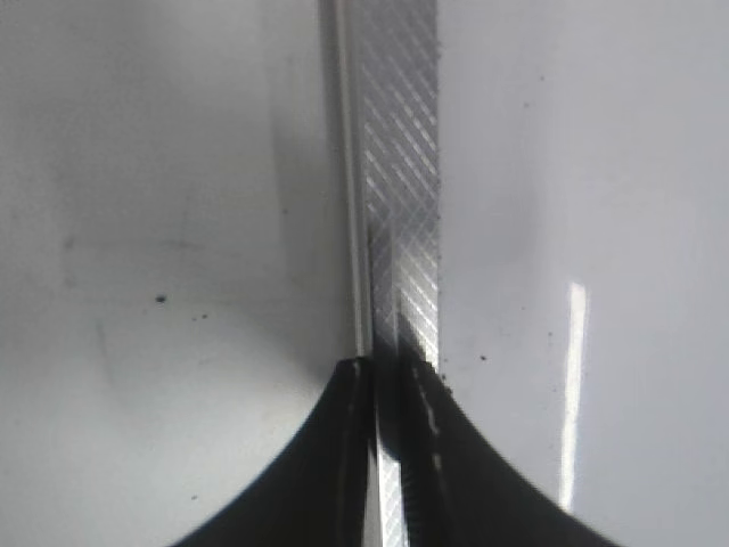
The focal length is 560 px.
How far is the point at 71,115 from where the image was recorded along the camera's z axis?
0.322 ft

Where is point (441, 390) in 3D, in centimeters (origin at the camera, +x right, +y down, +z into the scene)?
(1.4, 2.5, 10.2)

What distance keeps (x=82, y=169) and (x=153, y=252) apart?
0.02 metres

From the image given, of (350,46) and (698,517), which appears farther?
(698,517)

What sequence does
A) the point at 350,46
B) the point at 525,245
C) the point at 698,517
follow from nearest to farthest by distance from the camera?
the point at 350,46 → the point at 525,245 → the point at 698,517

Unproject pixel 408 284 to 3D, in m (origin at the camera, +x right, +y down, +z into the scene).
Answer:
(0.009, 0.006, 0.115)

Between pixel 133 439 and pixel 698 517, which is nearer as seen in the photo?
pixel 133 439

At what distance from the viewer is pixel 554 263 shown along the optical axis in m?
0.13

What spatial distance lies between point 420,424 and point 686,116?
9.3cm

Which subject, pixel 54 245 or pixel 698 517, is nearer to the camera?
pixel 54 245

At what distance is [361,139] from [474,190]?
0.090 feet

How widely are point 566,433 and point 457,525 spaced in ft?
0.29

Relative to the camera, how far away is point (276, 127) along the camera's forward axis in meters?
0.11

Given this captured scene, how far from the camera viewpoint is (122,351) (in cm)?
11.2

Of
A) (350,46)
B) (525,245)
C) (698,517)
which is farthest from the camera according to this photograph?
(698,517)

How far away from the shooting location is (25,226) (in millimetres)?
101

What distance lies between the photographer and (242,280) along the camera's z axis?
11.4 cm

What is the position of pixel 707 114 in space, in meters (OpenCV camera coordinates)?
(0.078, -0.032, 0.128)

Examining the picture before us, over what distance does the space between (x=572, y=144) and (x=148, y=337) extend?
0.318ft

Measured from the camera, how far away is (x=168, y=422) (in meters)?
0.12

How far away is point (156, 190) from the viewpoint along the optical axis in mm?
105

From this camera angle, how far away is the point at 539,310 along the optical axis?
0.424ft
